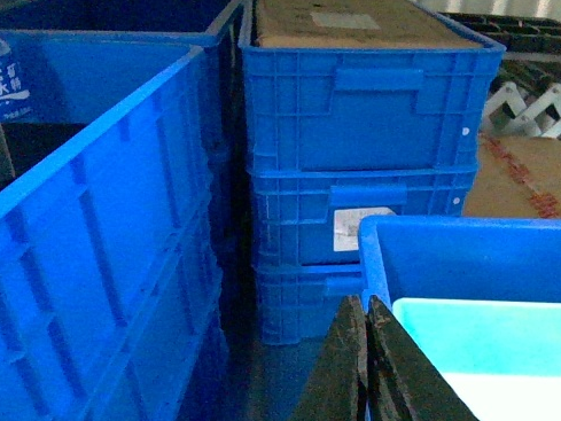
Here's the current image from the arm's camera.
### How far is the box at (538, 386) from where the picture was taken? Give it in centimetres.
Depth: 47.0 centimetres.

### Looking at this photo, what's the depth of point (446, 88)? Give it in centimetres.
The depth is 55.7 centimetres.

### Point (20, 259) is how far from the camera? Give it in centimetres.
The depth is 24.6 centimetres.

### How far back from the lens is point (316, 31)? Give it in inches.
It's 24.2 inches away.

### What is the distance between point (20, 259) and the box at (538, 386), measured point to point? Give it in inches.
They're about 19.2 inches apart.

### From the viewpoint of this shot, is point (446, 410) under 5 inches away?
yes

